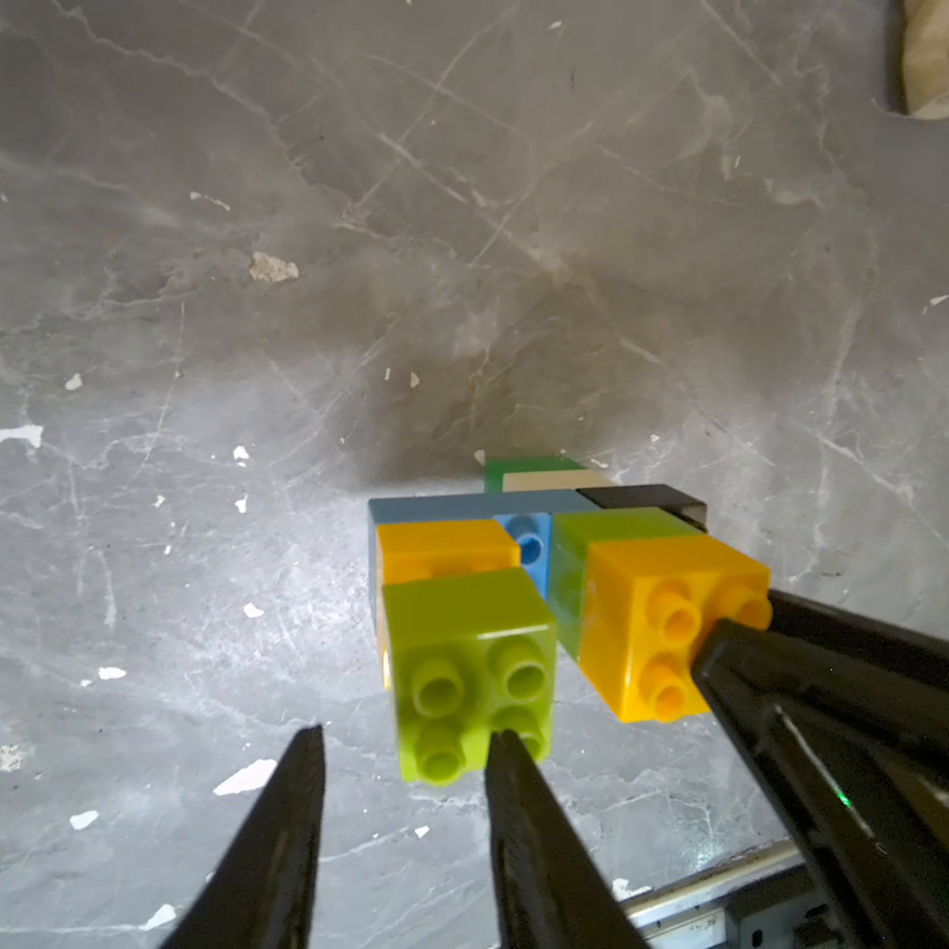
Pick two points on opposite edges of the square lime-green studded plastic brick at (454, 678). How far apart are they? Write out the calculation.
True span ≈ 3.1 cm
Edges: (394, 685), (555, 668)
Span in the image = √((555 - 394)² + (685 - 668)²) = 162 px
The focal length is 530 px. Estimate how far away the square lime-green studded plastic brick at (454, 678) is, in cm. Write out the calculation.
Distance = focal length × true span / span in the image = 530 × 3.1 / 162 = 10.1 cm
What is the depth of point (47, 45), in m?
0.149
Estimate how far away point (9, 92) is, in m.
0.150
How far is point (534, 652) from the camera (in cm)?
10.1
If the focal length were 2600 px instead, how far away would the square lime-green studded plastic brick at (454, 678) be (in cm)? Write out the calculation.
Distance = focal length × true span / span in the image = 2600 × 3.1 / 162 = 49.8 cm
